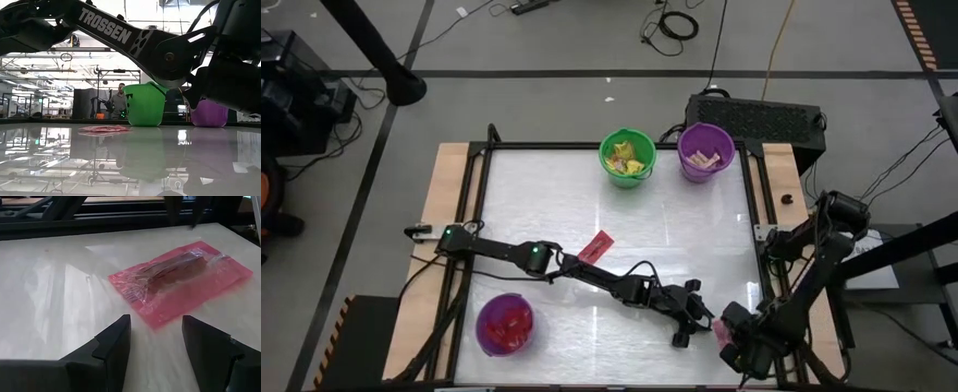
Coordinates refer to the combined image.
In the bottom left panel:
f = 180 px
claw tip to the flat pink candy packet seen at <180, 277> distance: 6.2 centimeters
